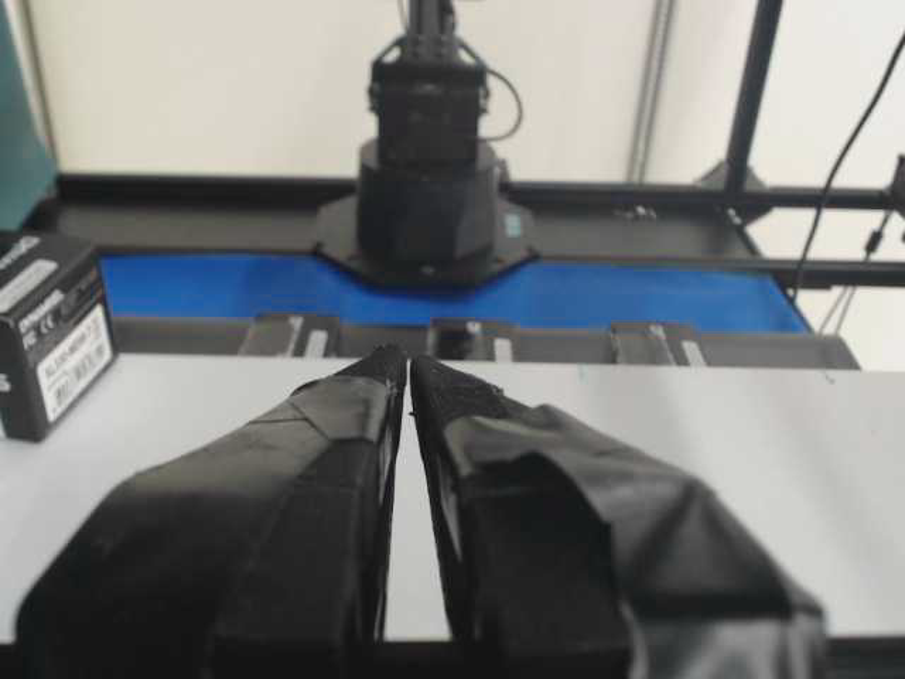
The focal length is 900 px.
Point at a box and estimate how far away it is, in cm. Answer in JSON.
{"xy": [50, 333], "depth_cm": 31.2}
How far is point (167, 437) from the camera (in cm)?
32.5
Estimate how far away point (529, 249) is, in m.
0.780
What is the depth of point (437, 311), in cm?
69.7
